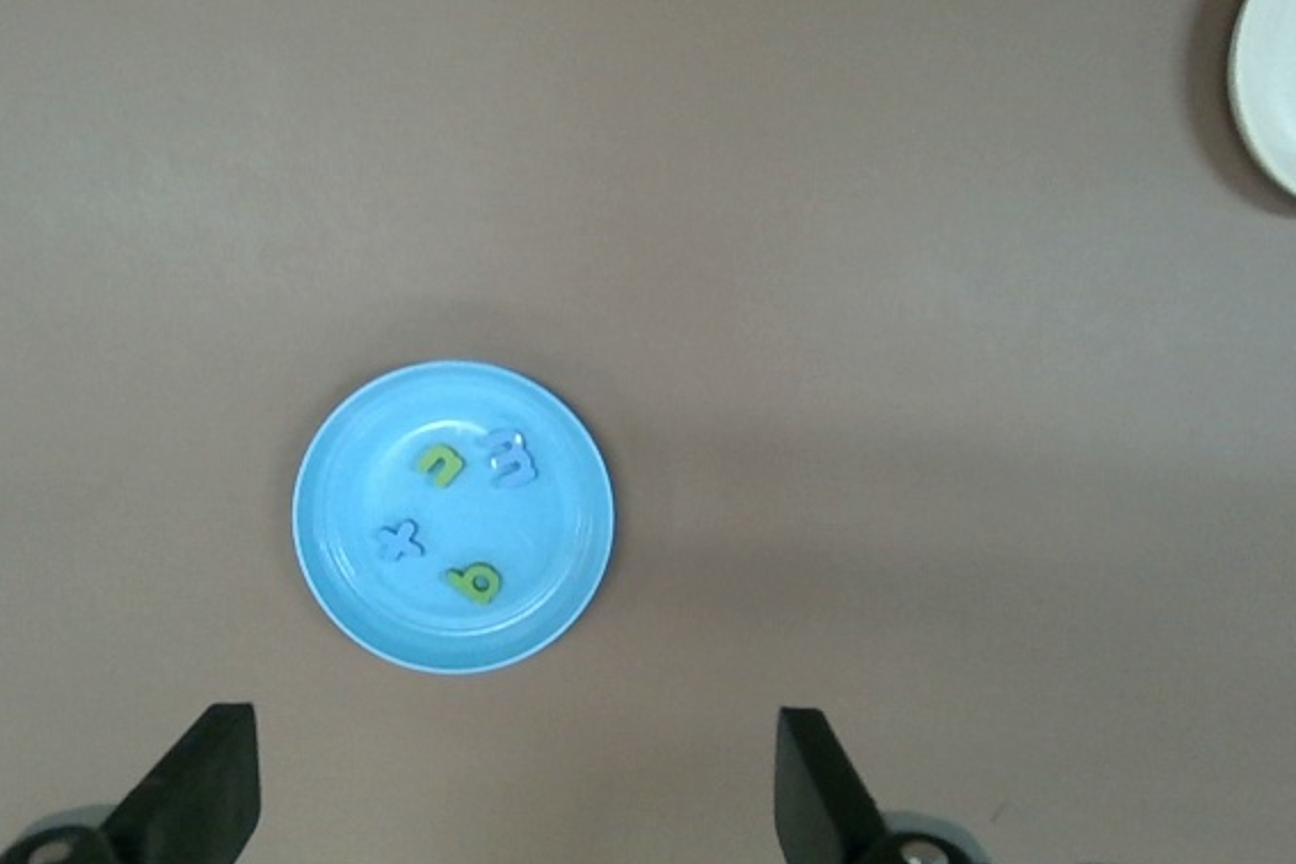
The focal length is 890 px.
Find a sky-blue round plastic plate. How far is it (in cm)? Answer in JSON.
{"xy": [456, 506], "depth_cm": 57.4}
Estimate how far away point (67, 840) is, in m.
0.11
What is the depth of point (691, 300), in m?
0.57
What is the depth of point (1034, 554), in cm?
60.4
